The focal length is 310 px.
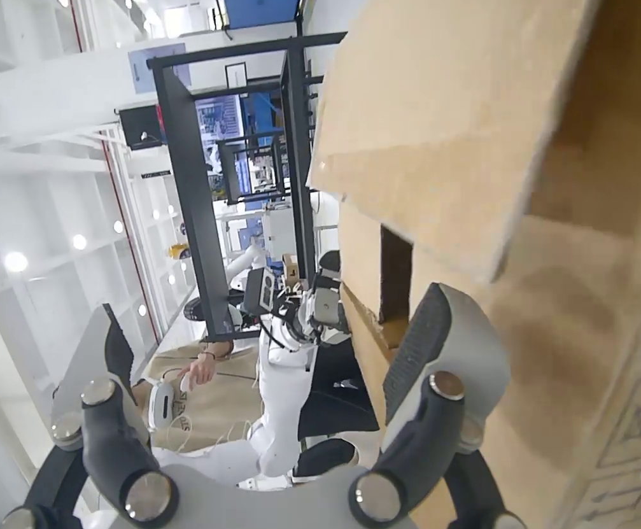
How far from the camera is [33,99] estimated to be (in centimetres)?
294.5

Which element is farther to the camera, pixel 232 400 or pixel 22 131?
pixel 22 131

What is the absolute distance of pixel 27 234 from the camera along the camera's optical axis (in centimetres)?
351.6

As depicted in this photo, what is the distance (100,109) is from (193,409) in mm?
3757

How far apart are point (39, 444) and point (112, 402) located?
4.694 m

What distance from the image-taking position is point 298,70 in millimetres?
740

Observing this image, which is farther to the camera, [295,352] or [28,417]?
[28,417]

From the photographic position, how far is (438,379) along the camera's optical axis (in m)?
0.074

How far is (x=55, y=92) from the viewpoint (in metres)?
2.984

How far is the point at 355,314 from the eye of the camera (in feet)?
1.075

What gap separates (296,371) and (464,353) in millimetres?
548

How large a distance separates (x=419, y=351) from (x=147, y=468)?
0.070 m

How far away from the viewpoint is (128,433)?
2.52 inches

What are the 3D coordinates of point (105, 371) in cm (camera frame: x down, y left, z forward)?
(3.1, 6.0, 7.9)

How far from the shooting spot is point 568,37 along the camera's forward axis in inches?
2.77

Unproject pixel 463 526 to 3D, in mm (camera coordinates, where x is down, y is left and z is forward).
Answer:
(60, -33, 71)

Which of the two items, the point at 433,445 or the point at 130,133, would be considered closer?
the point at 433,445
